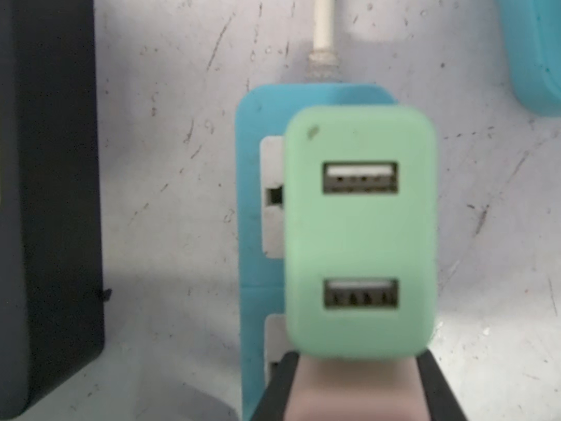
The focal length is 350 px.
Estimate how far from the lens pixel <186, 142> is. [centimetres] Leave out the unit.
14.2
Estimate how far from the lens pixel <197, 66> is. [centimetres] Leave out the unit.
13.6
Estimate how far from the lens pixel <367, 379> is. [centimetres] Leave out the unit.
6.7
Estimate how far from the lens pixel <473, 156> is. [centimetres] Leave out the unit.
11.9
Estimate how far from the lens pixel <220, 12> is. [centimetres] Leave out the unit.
13.1
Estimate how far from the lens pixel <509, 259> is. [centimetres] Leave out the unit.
12.2
